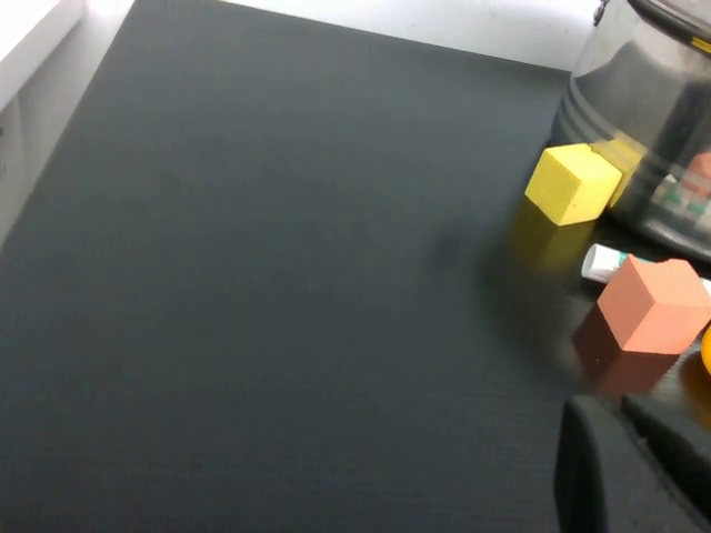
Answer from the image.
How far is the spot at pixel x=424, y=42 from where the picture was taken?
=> It's 637 mm away.
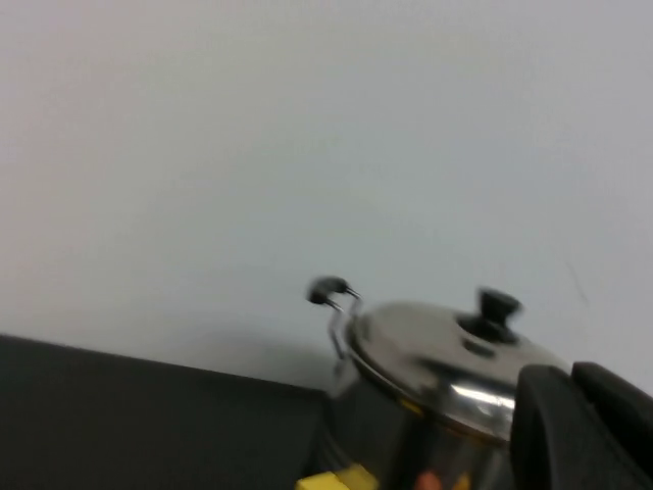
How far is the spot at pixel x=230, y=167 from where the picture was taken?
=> It's 640 mm away.
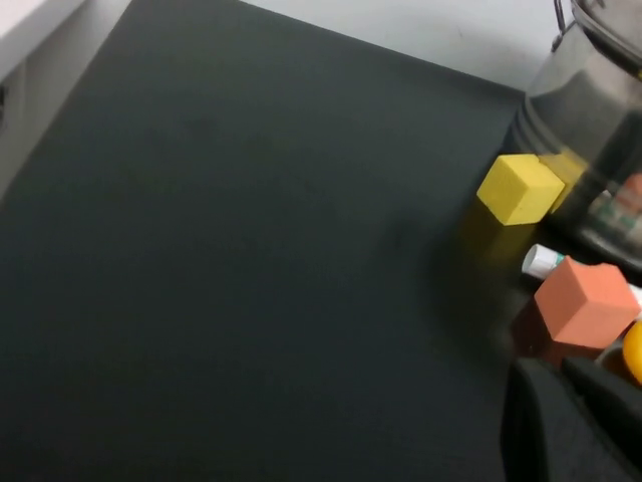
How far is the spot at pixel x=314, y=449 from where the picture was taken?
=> It's 246 mm away.
